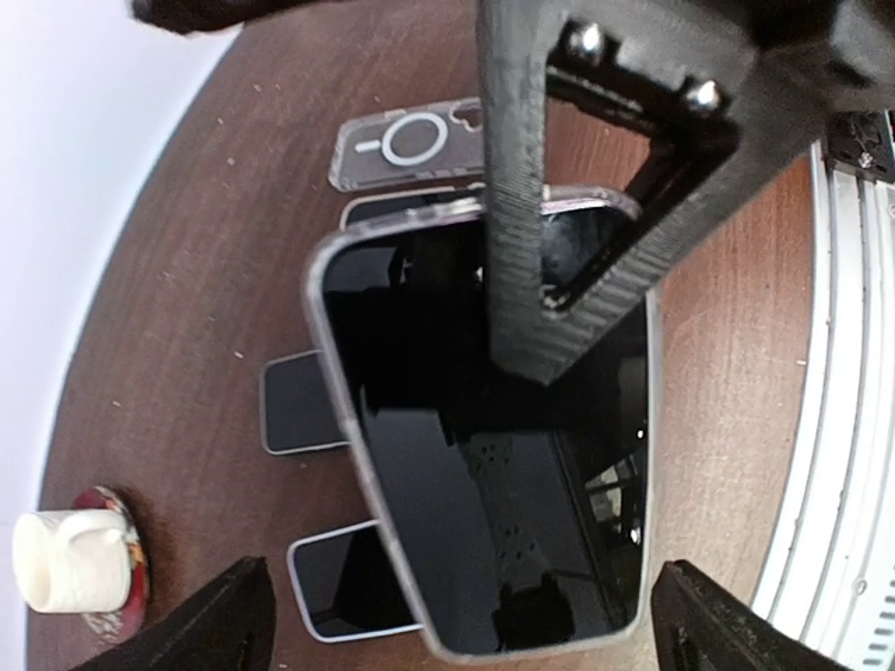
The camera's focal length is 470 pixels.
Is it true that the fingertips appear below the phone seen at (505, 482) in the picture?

yes

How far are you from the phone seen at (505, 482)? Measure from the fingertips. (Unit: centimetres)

3.1 cm

